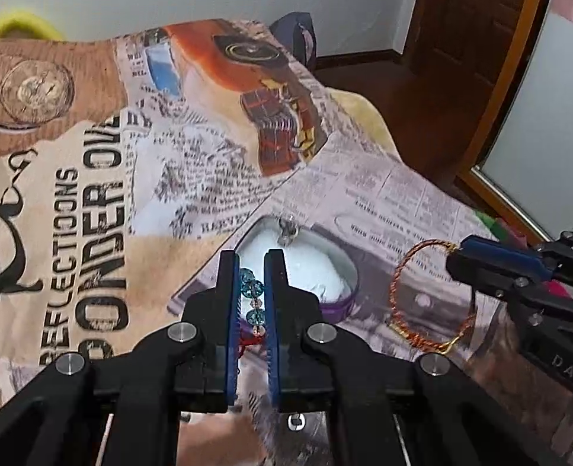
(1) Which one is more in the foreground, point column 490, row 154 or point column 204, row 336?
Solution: Closer: point column 204, row 336
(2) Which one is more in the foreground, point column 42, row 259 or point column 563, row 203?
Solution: Closer: point column 42, row 259
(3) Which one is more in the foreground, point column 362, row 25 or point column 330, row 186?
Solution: Closer: point column 330, row 186
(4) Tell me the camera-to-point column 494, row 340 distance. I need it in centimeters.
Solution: I'd estimate 25.7 cm.
